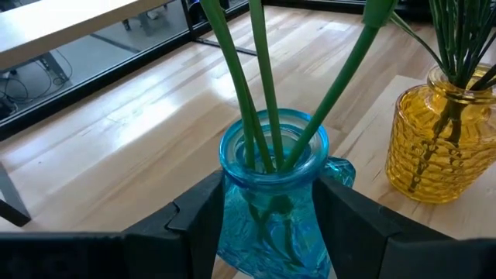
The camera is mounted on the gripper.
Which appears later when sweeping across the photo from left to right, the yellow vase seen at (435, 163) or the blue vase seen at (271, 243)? the yellow vase
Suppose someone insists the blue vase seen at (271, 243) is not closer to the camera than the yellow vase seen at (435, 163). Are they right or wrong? wrong
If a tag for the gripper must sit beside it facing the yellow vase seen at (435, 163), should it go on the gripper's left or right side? right
